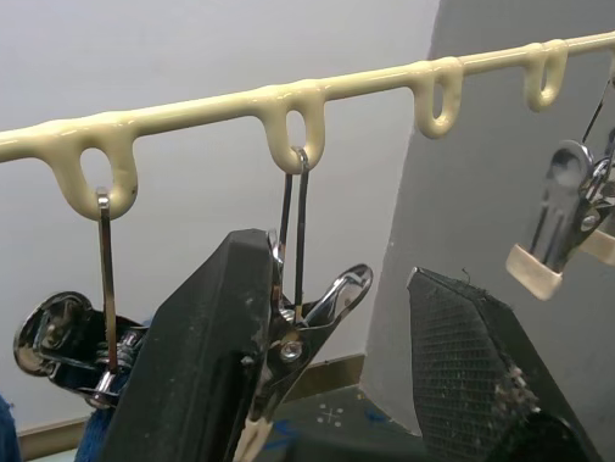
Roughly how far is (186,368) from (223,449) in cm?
1.2

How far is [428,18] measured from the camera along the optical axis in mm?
870

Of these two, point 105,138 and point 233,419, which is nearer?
point 233,419

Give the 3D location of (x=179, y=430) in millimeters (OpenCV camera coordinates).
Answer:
(-15, 23, 54)

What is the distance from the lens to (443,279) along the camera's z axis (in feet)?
0.312

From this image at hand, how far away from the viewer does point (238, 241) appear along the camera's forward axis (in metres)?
0.087

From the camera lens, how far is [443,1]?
34.05 inches

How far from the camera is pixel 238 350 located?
0.212 feet

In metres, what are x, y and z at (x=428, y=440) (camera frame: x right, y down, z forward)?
(0.021, 0.036, 0.081)

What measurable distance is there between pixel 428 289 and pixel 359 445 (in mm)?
52

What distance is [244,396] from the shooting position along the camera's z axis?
0.214ft

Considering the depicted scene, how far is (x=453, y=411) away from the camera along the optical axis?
0.076 m

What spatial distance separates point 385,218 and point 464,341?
913mm

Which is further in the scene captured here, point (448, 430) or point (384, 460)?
point (448, 430)

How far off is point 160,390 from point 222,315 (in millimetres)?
14

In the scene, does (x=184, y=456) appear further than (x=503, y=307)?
No

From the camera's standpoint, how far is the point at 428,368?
8.8 centimetres

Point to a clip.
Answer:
[300, 339]
